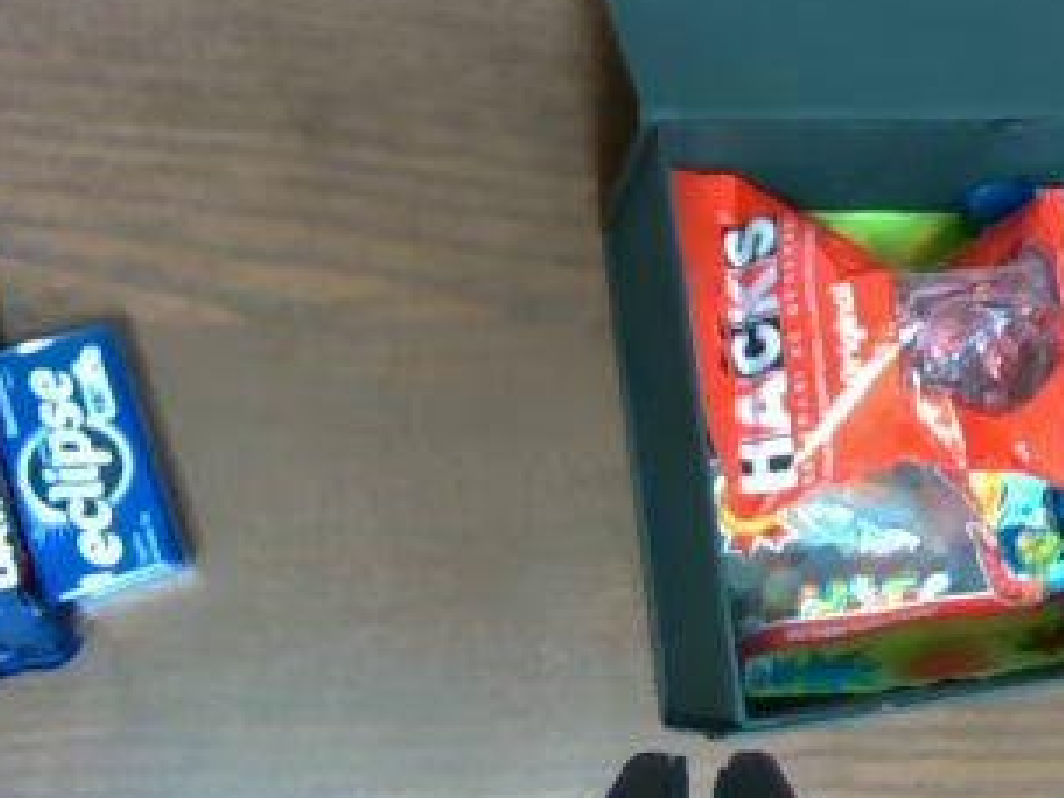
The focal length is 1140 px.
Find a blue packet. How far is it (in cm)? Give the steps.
Location: (61, 379)
Opposite edges: (47, 336), (118, 592)
Size in the image = √((118 − 47)² + (592 − 336)²) = 266 px
Physical size ≈ 8.0 cm
Distance from the camera = focal length × physical size / size in the image = 1140 × 8.0 / 266 = 34.3 cm
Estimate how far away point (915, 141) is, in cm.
37.6
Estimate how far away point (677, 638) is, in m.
0.364
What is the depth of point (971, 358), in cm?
36.6
